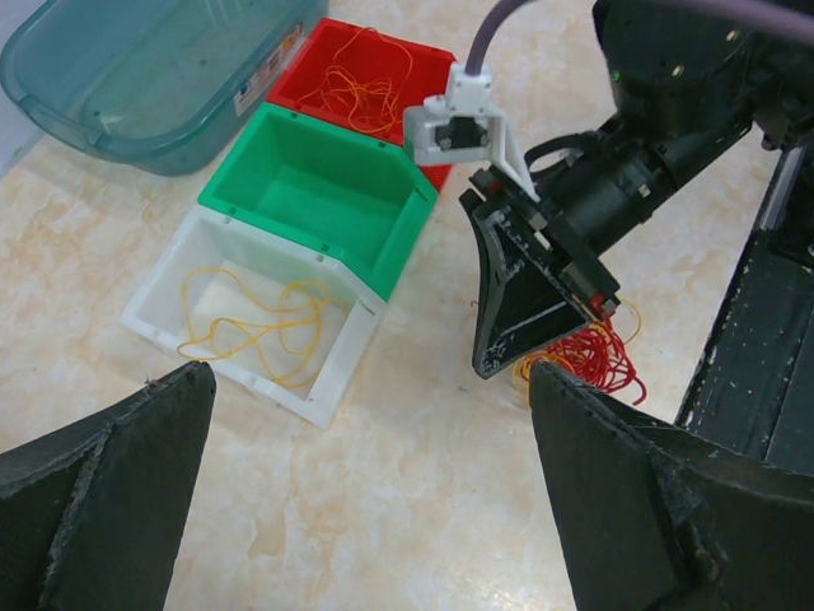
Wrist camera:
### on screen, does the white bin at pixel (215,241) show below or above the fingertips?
above

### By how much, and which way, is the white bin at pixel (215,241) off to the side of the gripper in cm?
left: 14 centimetres

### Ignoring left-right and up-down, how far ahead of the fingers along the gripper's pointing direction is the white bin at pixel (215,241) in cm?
28 centimetres

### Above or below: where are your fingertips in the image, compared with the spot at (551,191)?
below

